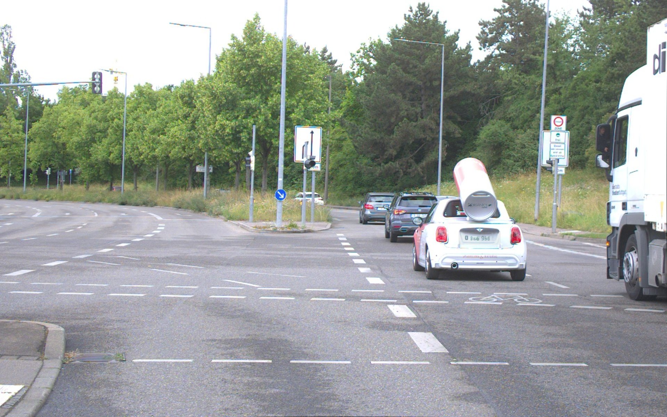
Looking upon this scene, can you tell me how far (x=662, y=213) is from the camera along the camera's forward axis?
15.5 m

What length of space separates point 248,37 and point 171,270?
41965 millimetres

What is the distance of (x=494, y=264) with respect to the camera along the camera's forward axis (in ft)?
64.5

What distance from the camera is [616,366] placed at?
10.4 meters

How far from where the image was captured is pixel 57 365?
9937 mm

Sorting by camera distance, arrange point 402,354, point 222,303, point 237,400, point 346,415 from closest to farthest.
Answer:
point 346,415
point 237,400
point 402,354
point 222,303

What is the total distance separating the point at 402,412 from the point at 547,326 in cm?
557

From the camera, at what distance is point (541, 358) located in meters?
10.8

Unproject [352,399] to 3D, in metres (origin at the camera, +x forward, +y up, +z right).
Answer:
(8.54, -1.39, 0.15)

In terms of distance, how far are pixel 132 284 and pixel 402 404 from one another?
10388 millimetres

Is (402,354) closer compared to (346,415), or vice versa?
(346,415)

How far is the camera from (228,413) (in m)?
8.06

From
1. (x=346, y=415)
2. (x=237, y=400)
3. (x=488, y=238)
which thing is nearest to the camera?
(x=346, y=415)

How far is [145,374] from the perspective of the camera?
9621 mm

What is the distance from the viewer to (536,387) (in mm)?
9103

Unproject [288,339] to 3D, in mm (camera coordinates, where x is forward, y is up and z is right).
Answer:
(11711, -1323, -421)

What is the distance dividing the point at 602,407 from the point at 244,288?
10129 millimetres

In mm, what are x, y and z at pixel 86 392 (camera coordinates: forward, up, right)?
(8758, -1376, -1802)

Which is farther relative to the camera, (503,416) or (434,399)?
(434,399)

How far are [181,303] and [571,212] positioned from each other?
37742 mm

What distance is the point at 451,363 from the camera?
10355 mm

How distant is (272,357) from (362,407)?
259 cm

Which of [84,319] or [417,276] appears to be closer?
[84,319]
